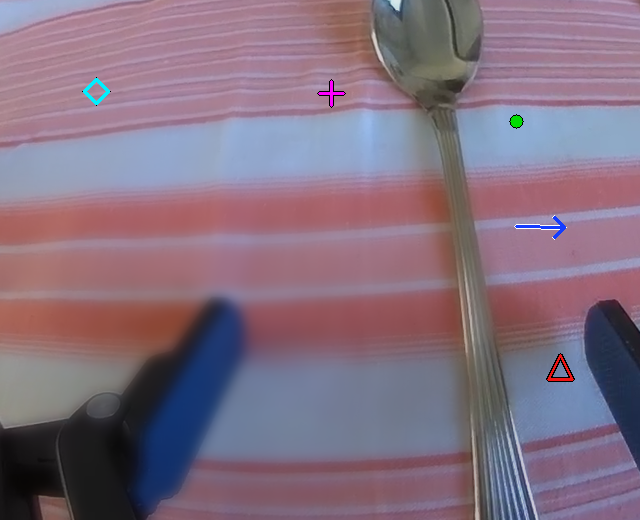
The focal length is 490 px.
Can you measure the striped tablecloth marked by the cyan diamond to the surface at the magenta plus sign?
approx. 9.8 cm

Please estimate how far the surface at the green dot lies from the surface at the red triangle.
approx. 8.2 cm

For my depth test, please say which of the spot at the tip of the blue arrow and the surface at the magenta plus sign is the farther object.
the surface at the magenta plus sign

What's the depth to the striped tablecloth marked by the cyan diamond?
approx. 17.6 cm

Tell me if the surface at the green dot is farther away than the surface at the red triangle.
yes

